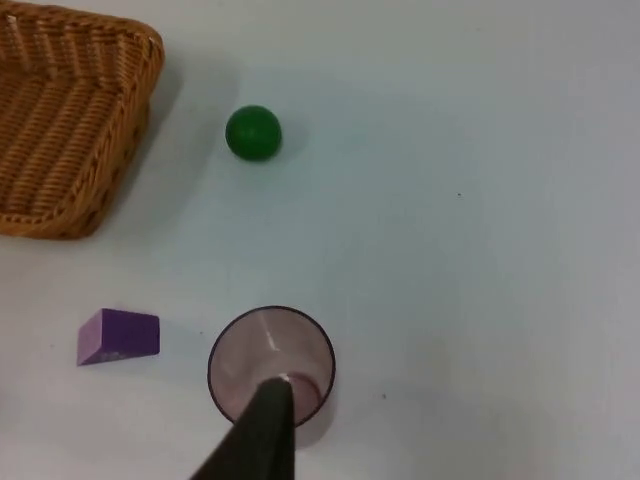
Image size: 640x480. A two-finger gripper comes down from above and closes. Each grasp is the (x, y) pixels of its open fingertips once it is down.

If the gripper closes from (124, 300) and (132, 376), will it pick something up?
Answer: Yes

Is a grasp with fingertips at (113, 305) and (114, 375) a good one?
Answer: Yes

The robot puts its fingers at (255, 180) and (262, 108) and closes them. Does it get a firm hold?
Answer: Yes

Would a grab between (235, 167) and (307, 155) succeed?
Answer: No

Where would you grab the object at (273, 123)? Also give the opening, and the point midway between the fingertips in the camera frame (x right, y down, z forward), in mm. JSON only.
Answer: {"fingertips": [[209, 148], [302, 137]], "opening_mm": 77, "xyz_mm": [-52, -94, 502]}

